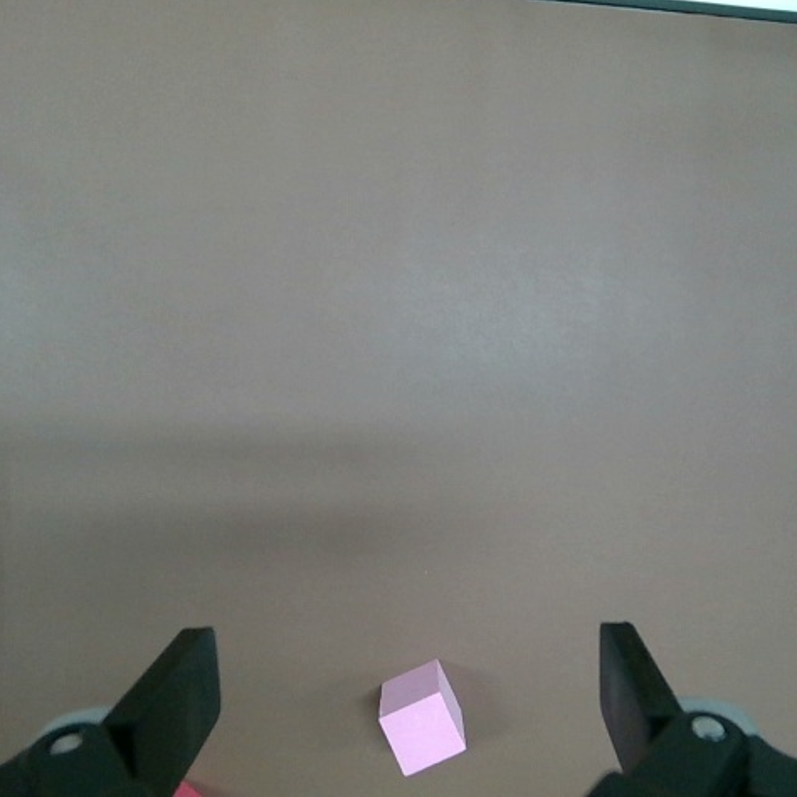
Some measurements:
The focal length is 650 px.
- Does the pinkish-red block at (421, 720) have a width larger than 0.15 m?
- No
